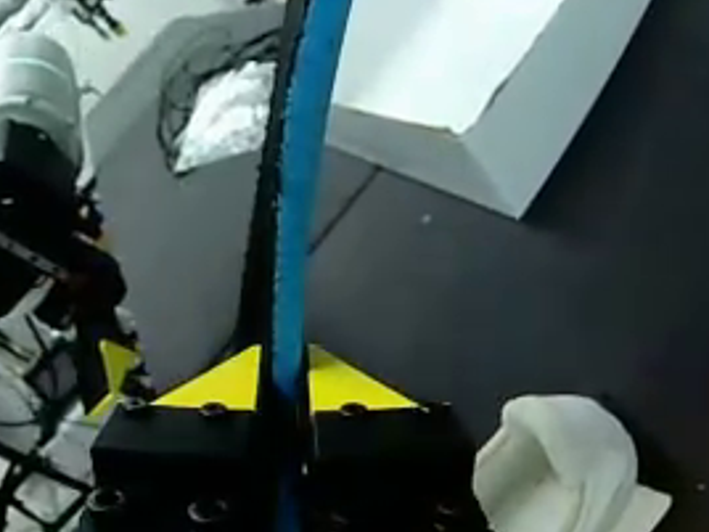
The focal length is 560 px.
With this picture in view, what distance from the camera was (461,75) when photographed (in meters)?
0.602

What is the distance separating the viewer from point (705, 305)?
0.986ft

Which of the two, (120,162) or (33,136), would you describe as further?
(120,162)

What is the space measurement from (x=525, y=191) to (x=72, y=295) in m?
0.338

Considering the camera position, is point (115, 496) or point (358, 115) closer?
point (115, 496)

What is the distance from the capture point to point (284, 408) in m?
0.104

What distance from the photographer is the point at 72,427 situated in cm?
176.6

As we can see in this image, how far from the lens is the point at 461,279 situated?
0.454 meters

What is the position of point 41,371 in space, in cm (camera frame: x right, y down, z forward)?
(-110.5, 43.2, 178.6)

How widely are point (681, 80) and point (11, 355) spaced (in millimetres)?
2306

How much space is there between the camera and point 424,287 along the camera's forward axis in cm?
47.6

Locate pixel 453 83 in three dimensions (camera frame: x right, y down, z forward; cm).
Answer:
(11.5, -20.2, 60.3)

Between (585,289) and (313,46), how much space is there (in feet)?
1.126

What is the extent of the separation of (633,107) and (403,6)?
1.338ft

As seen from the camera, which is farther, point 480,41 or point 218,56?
point 218,56

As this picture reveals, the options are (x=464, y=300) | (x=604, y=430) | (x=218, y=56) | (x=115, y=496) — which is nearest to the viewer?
(x=115, y=496)

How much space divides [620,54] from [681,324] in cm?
26.9

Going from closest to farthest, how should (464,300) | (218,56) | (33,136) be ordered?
1. (33,136)
2. (464,300)
3. (218,56)

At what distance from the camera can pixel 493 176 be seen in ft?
1.353

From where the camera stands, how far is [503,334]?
1.304 feet

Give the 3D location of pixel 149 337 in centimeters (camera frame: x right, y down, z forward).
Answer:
(-28.0, 10.7, 74.3)

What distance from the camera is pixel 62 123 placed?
32.9 centimetres

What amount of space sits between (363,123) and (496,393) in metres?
0.280
